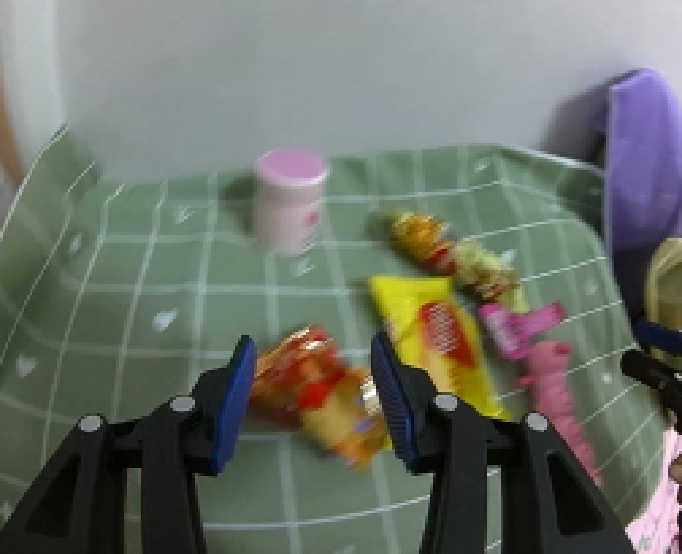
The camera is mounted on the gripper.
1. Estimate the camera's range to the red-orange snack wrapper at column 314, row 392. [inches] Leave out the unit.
6.0
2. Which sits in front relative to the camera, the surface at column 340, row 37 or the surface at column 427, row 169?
surface at column 340, row 37
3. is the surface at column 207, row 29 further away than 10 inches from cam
no
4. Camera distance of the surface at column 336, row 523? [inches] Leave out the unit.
4.9
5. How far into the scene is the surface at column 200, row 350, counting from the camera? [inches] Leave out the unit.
6.7
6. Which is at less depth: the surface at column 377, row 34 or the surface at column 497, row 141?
surface at column 377, row 34
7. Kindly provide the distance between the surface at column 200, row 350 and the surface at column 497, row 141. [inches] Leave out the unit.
12.8
